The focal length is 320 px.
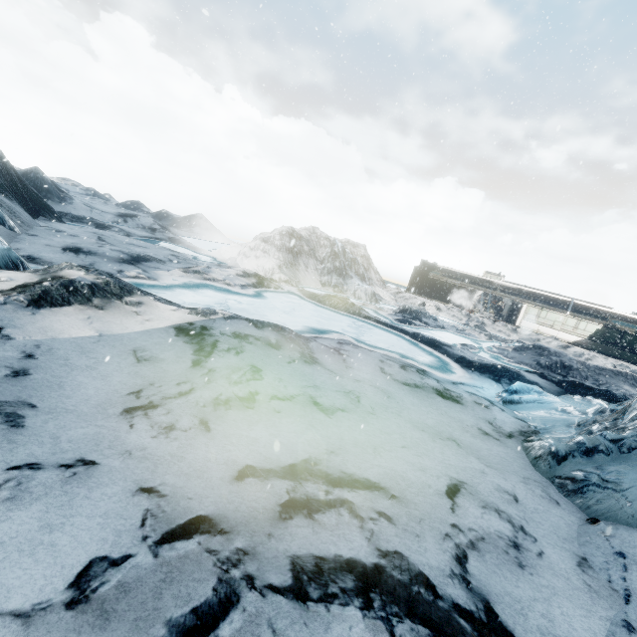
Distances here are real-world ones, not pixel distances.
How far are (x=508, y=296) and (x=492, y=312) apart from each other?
7804 millimetres

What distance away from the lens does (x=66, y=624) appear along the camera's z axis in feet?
9.78

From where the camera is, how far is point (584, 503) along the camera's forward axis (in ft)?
23.8

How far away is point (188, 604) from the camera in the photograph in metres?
3.28

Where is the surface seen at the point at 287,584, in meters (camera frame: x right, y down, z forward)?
(-0.35, 3.01, 3.60)

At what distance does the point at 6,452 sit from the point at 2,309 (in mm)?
5906

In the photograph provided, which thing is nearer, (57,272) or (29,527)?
(29,527)

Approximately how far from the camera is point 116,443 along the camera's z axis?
5.38m

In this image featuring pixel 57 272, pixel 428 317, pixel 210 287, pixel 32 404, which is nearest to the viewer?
pixel 32 404

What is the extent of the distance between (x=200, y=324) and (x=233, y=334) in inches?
49.1

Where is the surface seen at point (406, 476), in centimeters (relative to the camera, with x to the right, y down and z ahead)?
(183, 327, 661)

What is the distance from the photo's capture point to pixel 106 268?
16.9m

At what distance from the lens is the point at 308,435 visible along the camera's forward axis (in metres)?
7.25

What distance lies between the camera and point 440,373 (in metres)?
15.4

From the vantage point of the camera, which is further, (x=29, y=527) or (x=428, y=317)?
(x=428, y=317)

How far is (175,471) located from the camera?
5148 mm

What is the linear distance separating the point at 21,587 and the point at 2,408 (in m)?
3.53

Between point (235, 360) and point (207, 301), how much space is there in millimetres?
9452

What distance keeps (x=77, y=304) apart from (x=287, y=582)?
10.3m

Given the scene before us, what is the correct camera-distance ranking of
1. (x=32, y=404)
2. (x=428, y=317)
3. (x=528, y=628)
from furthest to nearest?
(x=428, y=317) → (x=32, y=404) → (x=528, y=628)

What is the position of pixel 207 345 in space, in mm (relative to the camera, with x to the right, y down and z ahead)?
(-3427, 845, 9836)

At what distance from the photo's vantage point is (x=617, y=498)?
691cm

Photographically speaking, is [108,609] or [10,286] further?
[10,286]
